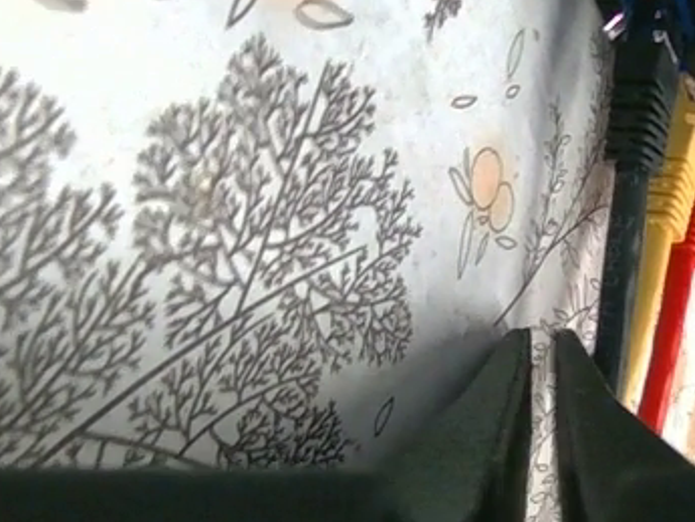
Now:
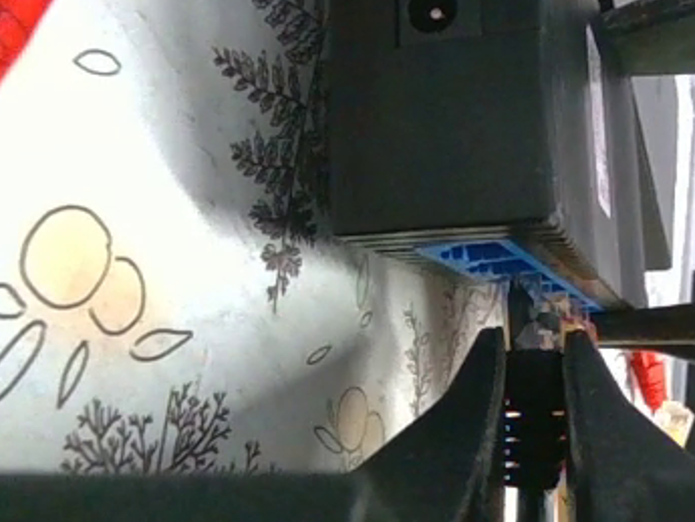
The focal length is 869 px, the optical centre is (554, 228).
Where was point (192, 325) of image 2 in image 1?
[354, 12]
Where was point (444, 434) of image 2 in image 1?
on the gripper
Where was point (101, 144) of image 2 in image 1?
out of view
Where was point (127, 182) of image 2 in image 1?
out of view
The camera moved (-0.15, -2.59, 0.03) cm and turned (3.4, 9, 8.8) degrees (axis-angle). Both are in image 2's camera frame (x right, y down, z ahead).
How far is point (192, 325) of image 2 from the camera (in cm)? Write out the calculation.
Match in image 1: (354, 12)
Lens distortion: small
Corrected for the turn = (354, 12) rotated by (-3.4, -9, -8.8) degrees = (179, 101)
Parallax in y = 101 − 325 = -224 px
Pixels from centre = 101 − 228 = -127 px
Depth = (focal length × move down − pixels from centre × move ahead) / parallax = (869 × (-2.59) − (-127) × 0.03) / (-224) = (-2250.71 − (-3.81)) / (-224) = -2246.9 / (-224) = 10.0 cm
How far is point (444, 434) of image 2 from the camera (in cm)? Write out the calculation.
Match in image 1: it moves with the camera, so can't triangulate
Depth ≈ 9.4 cm
